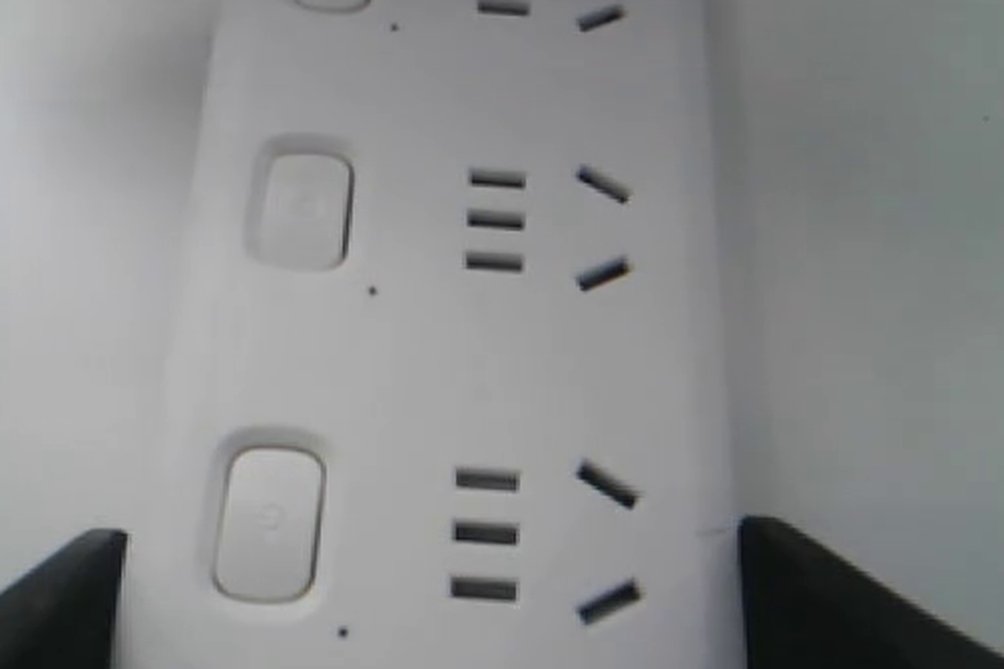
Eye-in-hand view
Seen from the camera, the switches lies at a depth of 10.7 cm.
The maximum extent of the switches is roughly 1.7 cm.
The breadth of the switches is about 1.1 cm.
